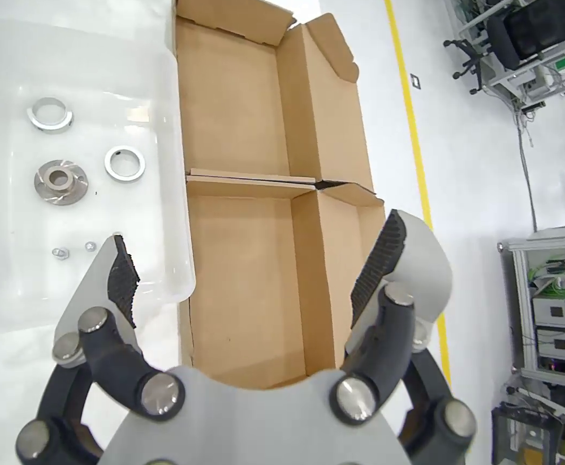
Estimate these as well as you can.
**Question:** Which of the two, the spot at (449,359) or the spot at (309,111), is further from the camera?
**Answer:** The spot at (449,359), it's more distant.

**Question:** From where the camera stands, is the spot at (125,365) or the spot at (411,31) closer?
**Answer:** the spot at (125,365)

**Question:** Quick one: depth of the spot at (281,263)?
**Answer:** The depth is 0.45 m.

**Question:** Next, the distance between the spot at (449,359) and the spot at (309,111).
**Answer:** Estimated: 2.17 m.

